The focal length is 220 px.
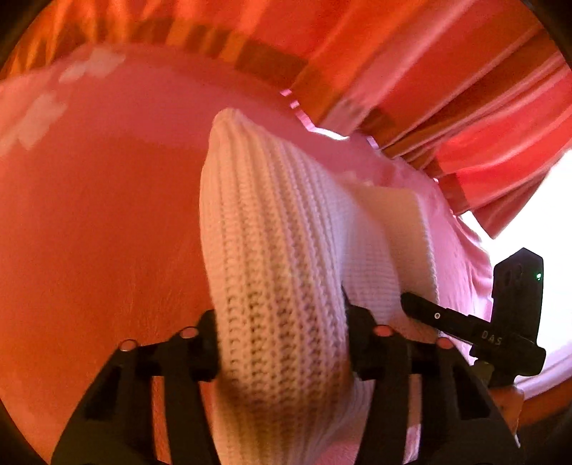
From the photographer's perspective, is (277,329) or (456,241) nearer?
(277,329)

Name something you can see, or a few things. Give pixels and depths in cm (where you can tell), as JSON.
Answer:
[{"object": "white knitted garment", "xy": [272, 250], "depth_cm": 9.4}, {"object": "pink blanket", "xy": [89, 221]}]

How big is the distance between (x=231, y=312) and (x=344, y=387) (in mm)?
62

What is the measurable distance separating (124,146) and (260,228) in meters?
0.191

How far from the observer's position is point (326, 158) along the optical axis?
0.331m

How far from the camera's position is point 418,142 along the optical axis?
0.404 metres

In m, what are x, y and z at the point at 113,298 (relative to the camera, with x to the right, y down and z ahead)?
(-0.133, 0.050, 0.126)

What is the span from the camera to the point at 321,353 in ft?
0.264

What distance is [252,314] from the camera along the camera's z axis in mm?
84

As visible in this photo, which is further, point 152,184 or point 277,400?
point 152,184

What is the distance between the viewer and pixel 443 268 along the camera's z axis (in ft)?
1.440

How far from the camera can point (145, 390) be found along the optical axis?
0.054 meters

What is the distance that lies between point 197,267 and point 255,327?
10.9 cm

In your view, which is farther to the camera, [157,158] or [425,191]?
[425,191]

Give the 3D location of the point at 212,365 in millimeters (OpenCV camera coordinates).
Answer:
(-29, 52, 71)

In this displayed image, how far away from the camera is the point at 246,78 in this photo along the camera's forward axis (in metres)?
0.293

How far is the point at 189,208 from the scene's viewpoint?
0.186 metres

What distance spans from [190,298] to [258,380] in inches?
4.29
